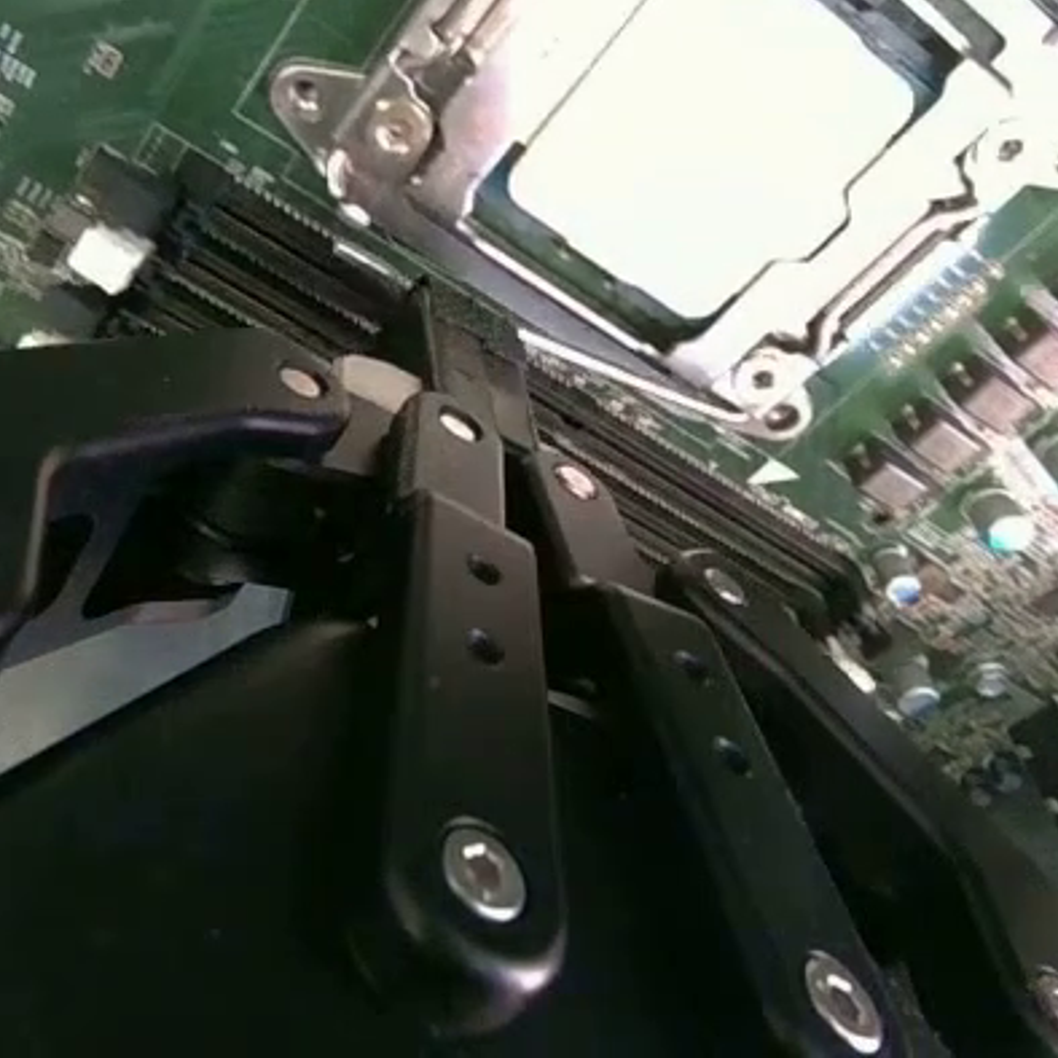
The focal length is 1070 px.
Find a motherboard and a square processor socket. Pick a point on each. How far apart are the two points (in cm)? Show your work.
Motherboard: at (839, 183), depth ≈ 14.8 cm
Square processor socket: at (702, 159), depth ≈ 14.6 cm
Offset across the image ≈ 2.0 cm
Depth offset = 14.8 - 14.6 = 0.2 cm
Straight-line distance = √(offset across the image² + depth offset²) = √(2.0² + 0.2²) = 2.0 cm
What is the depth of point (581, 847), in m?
0.079
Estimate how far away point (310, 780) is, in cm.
7.5
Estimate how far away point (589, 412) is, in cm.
17.7
